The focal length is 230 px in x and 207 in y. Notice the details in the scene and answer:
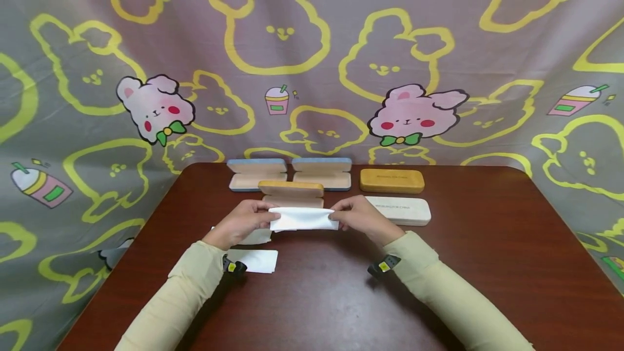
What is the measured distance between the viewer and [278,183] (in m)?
0.554

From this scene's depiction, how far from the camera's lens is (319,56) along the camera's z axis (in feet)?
1.417

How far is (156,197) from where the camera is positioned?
2.018 ft

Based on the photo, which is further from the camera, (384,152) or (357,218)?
(384,152)

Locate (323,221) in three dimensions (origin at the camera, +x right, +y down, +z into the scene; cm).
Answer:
(2.2, 10.6, 47.6)

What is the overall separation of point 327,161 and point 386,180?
0.160m

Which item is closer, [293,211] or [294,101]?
[293,211]

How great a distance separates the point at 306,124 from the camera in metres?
0.591

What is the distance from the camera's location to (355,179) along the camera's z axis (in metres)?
0.676

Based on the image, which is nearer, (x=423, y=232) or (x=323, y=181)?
(x=423, y=232)

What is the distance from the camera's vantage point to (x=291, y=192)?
0.589 metres

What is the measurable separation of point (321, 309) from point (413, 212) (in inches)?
11.51

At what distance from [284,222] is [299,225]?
0.103ft

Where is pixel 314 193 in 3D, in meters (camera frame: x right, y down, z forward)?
(0.007, 0.052, 0.591)

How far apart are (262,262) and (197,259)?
15.6 centimetres

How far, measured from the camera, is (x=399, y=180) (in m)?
0.589

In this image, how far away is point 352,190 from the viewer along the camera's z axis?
631 millimetres

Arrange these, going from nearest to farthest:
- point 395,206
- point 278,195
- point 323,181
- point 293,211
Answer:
point 293,211 → point 395,206 → point 278,195 → point 323,181

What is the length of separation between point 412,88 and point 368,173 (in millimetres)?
244

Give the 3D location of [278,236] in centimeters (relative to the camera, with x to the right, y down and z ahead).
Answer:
(-8.0, 15.9, 54.0)

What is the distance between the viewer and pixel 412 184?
0.582 metres

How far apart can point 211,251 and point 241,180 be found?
30.1 cm

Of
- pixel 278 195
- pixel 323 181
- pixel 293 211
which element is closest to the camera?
pixel 293 211
